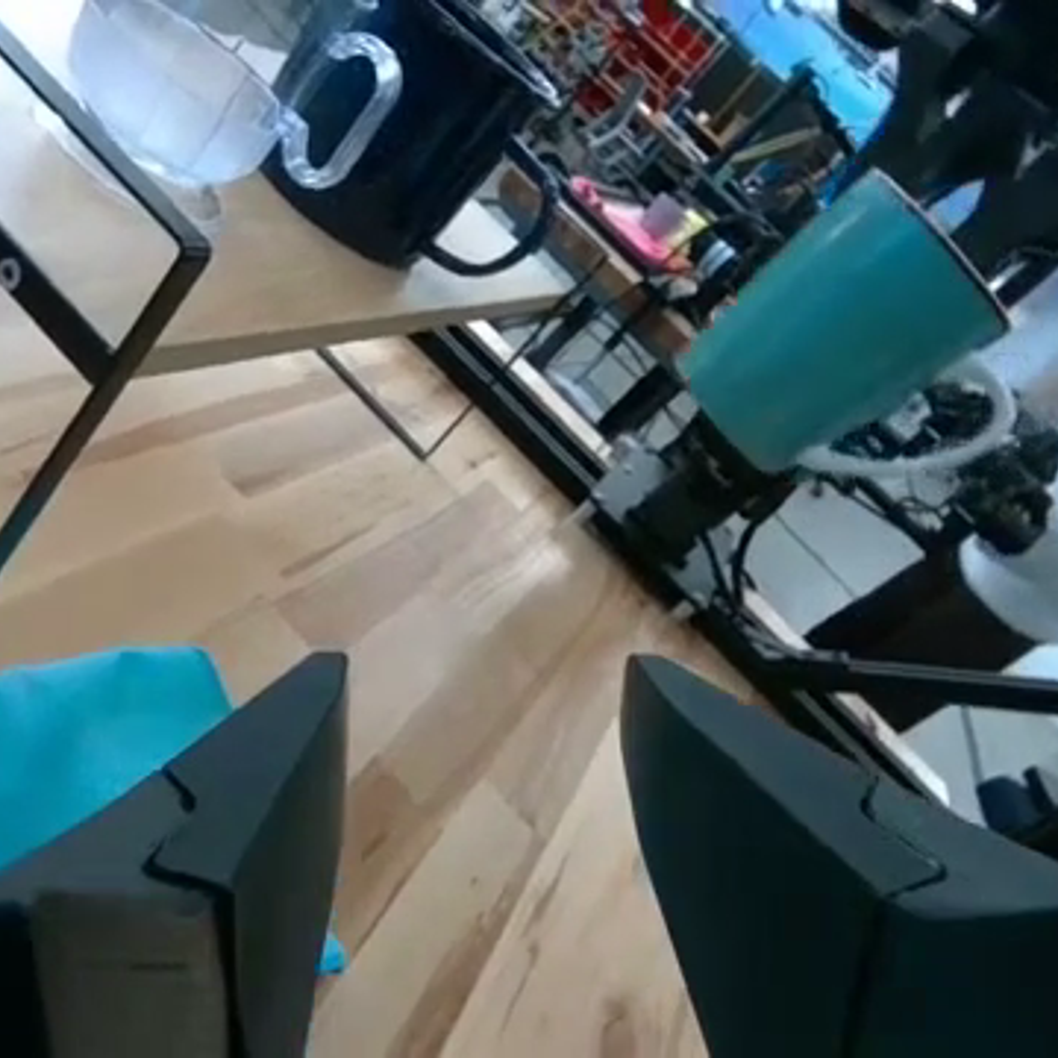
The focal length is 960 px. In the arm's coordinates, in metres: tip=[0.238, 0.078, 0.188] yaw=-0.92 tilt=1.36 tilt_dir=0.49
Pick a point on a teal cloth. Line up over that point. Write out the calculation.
Teal cloth: pixel (33, 745)
Spot straight below the gripper: below the picture
Gap right in the picture ≈ -0.019 m
Gap up in the picture ≈ 0.124 m
Picture right, in the arm's axes = (cos(yaw), sin(yaw)) = (cos(-0.92), sin(-0.92)) = (0.606, -0.796)
Picture up, in the arm's axes = (-sin(yaw), cos(yaw)) = (0.796, 0.606)
Move = gap right × picture right + gap up × picture up = -0.019 × (0.606, -0.796) + 0.124 × (0.796, 0.606) = (0.087, 0.090) m
Goal = tip + move = (0.238, 0.078) + (0.087, 0.090) = (0.325, 0.168) m
Distance to move = √(0.087² + 0.090²) = 0.125 m
Lined up before the move (within 0.02 m)? 0.125 ≥ 0.02, so no
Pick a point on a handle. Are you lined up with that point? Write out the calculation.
Handle: pixel (354, 45)
Spot straight below the gripper: below the picture
Gap right in the picture ≈ -0.045 m
Gap up in the picture ≈ 0.223 m
Picture right, in the arm's axes = (cos(yaw), sin(yaw)) = (cos(-0.92), sin(-0.92)) = (0.606, -0.796)
Picture up, in the arm's axes = (-sin(yaw), cos(yaw)) = (0.796, 0.606)
Move = gap right × picture right + gap up × picture up = -0.045 × (0.606, -0.796) + 0.223 × (0.796, 0.606) = (0.150, 0.171) m
Goal = tip + move = (0.238, 0.078) + (0.150, 0.171) = (0.388, 0.249) m
Distance to move = √(0.150² + 0.171²) = 0.227 m
Lined up (within 0.02 m)? 0.227 ≥ 0.02, so no
